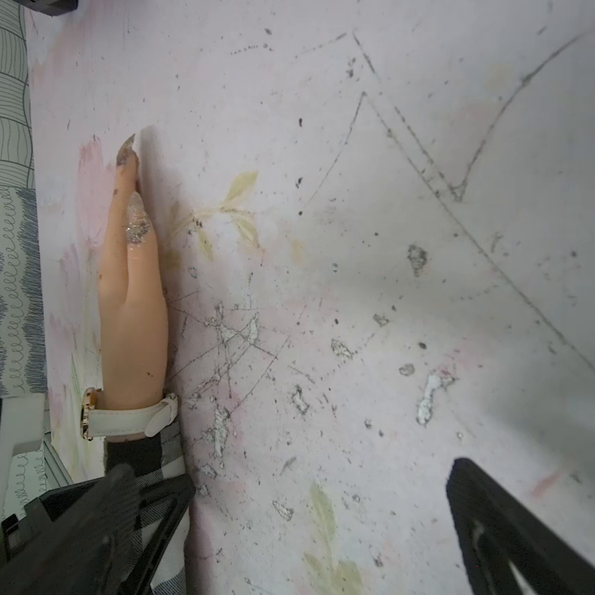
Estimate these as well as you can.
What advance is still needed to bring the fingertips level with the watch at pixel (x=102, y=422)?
approximately 10.4 cm

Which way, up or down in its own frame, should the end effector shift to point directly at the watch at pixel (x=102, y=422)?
down

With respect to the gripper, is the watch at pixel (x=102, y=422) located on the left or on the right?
left

